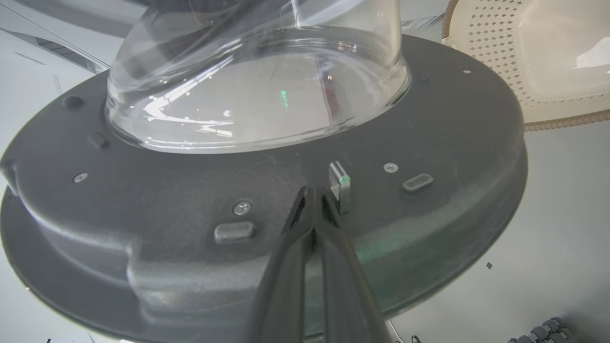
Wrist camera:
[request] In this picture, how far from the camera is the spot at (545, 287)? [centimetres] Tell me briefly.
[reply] Maybe 41.8 cm.
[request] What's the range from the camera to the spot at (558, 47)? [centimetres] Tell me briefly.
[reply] About 32.7 cm.
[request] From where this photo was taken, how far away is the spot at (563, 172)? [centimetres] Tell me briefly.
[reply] Its depth is about 37.4 cm.
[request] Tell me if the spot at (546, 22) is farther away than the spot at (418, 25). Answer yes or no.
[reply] no
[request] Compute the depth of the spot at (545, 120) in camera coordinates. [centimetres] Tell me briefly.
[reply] 34.2 cm.
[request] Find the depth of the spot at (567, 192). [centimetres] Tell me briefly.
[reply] The spot at (567, 192) sits about 37.1 cm away.
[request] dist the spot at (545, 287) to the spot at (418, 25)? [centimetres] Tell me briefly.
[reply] ~55.4 cm
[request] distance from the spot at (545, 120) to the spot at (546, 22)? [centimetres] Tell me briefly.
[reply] Somewhere around 14.0 cm.
